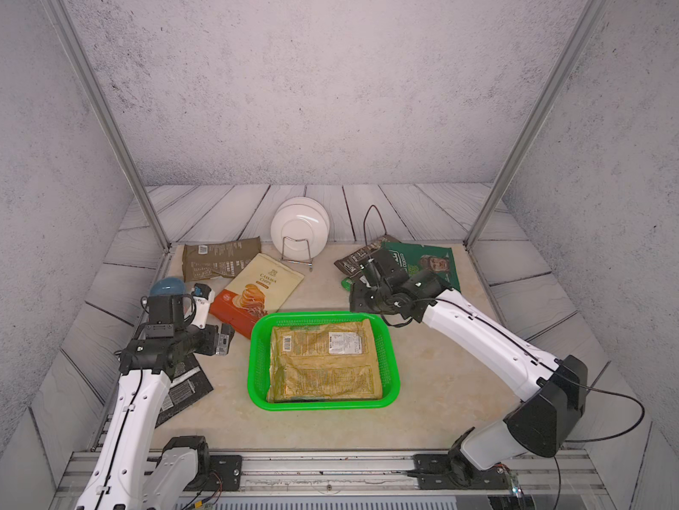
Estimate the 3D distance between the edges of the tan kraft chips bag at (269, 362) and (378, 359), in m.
0.30
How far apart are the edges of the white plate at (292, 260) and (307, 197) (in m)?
0.22
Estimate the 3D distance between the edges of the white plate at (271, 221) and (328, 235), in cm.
20.4
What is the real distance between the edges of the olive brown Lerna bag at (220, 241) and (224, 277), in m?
0.18
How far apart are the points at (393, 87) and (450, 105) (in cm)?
17.1
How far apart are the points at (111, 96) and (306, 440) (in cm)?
102.8
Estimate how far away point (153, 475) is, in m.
0.55
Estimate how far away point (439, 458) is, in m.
0.76
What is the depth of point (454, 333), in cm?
50.9
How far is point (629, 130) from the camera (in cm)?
66.3
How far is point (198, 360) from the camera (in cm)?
93.3
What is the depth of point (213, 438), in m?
0.80
